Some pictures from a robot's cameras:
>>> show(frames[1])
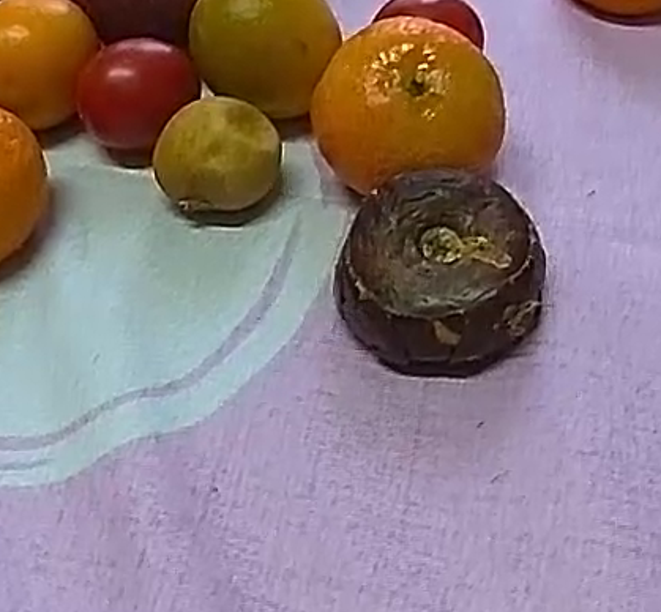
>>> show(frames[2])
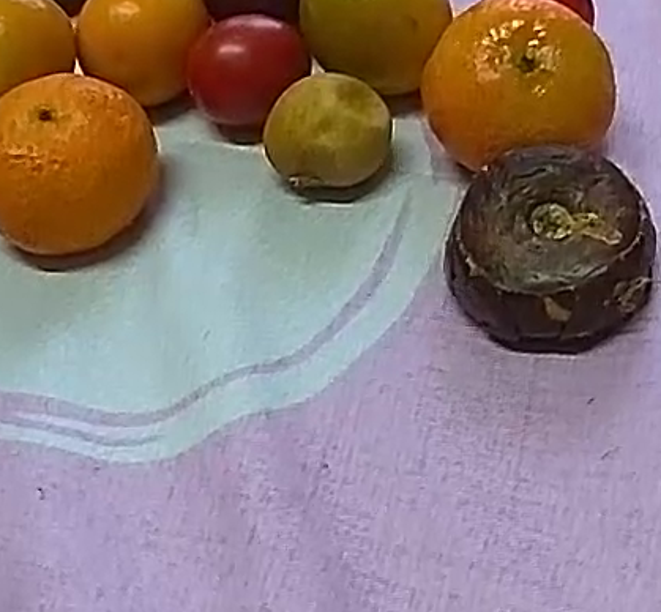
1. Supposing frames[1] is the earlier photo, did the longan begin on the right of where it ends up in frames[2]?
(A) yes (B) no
(B)
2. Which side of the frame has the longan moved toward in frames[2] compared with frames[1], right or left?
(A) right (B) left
(A)
